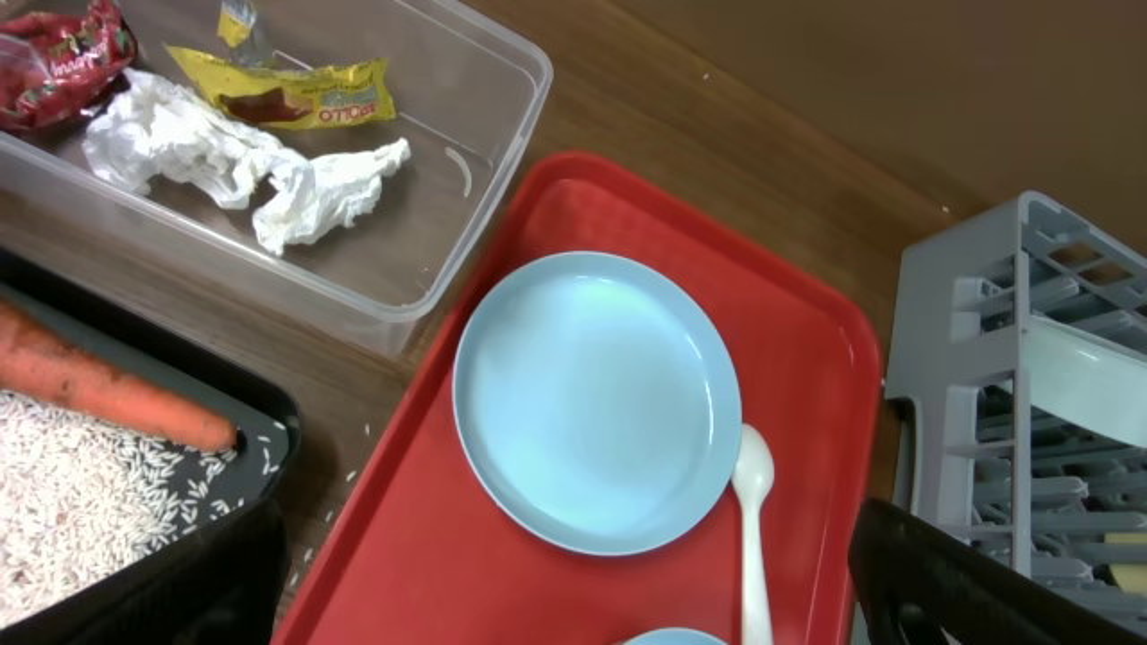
How far does the camera sit from the white spoon?
[A] 259 millimeters
[B] 376 millimeters
Answer: [B]
Planning a pinch grasp on the plate @ x=599, y=395: how wide is it?
[A] 1497 millimeters
[B] 367 millimeters
[C] 182 millimeters
[D] 742 millimeters
Answer: [C]
How far does the plate @ x=599, y=395 lie from the point of view of this shot?
[A] 141 millimeters
[B] 597 millimeters
[C] 228 millimeters
[D] 369 millimeters
Answer: [D]
From the camera, how far is the carrot?
[A] 129 millimeters
[B] 260 millimeters
Answer: [B]
